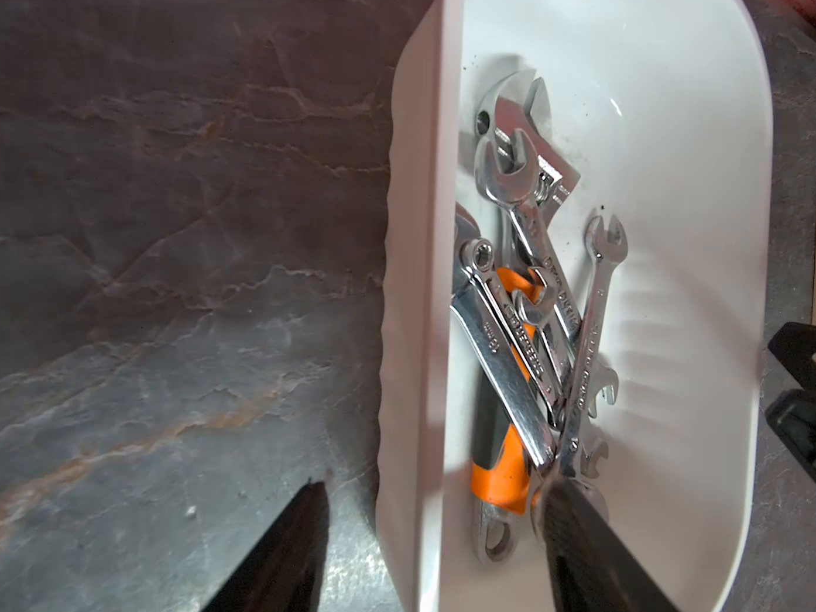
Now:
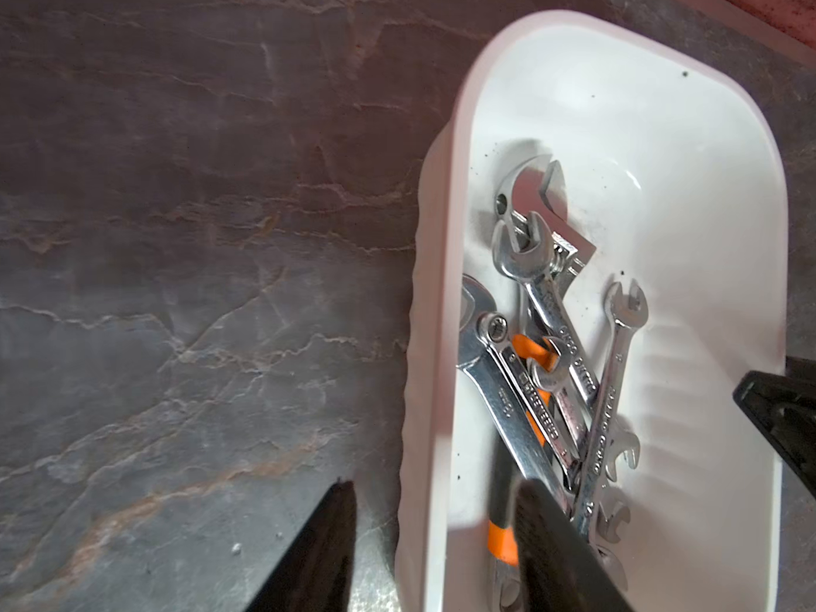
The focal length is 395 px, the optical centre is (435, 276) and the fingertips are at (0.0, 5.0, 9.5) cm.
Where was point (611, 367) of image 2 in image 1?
[593, 302]
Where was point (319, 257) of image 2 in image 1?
[276, 174]
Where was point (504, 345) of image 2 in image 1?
[489, 275]
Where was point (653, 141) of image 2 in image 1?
[639, 61]
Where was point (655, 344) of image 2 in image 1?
[634, 280]
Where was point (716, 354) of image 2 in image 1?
[693, 291]
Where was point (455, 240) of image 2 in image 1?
[445, 150]
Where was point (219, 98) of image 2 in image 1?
out of view
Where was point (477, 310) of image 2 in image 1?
[459, 238]
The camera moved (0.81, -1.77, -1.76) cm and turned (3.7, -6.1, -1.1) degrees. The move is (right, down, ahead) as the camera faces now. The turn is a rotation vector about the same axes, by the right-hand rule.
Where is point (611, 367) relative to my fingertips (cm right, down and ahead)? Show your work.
Same point in image 1: (593, 302)
Lens distortion: small, but non-square pixels can throw off triangulation
Estimated depth ≈ 20.7 cm
Right of the camera ≈ 9.2 cm
Down from the camera ≈ 4.5 cm
Offset = (right, down, depth) - fingertips = (9.2, 4.5, 20.7) - (0.0, 5.0, 9.5) = (9.2, -0.5, 11.2) cm
Would closing now pinch that exact spot? no
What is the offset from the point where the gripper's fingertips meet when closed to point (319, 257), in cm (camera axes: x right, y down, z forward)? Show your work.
Same point in image 1: (276, 174)
Lens distortion: small, but non-square pixels can throw off triangulation
Estimated depth ≈ 16.2 cm
Right of the camera = (x - centre x) × depth / focal length = (319 - 435) × 16.2 / 395 = -4.8 cm
Down from the camera = (y - centre y) × depth / focal length = (257 - 276) × 16.2 / 395 = -0.8 cm
Offset = (right, down, depth) - fingertips = (-4.8, -0.8, 16.2) - (0.0, 5.0, 9.5) = (-4.8, -5.8, 6.7) cm
Would closing now pinch that exact spot? no
